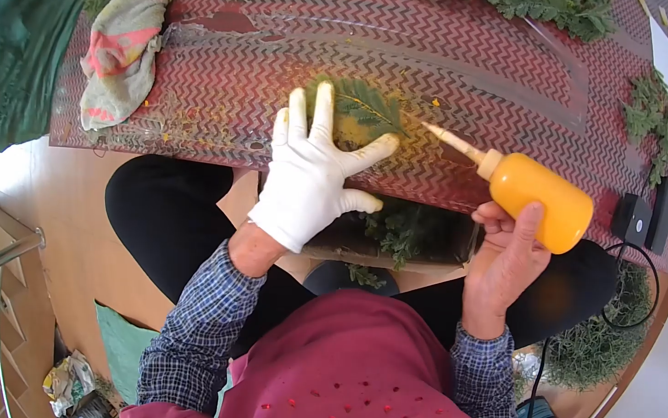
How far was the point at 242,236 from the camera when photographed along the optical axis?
10.08 inches

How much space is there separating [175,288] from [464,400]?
1.348 feet

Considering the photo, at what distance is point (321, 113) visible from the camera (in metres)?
0.281

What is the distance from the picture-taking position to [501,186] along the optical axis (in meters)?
0.220

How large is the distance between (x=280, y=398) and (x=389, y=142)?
0.270 m

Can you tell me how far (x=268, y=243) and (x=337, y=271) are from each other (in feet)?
1.853

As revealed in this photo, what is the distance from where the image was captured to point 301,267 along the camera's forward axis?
2.604 feet

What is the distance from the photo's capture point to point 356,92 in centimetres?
30.6

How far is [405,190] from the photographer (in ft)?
1.079

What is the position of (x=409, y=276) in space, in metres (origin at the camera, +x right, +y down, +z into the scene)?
(0.217, 0.193, 0.777)

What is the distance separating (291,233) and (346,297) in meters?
0.161

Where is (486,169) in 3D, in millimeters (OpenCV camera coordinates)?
(139, -39, 232)

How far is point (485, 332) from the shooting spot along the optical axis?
24.3 centimetres

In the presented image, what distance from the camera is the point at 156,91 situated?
334mm

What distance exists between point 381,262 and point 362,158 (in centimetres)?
31.9

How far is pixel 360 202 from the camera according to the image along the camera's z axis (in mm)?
303

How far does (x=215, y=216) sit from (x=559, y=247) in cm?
41.5

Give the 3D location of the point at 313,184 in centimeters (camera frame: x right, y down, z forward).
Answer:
(-1.9, -2.2, 25.2)
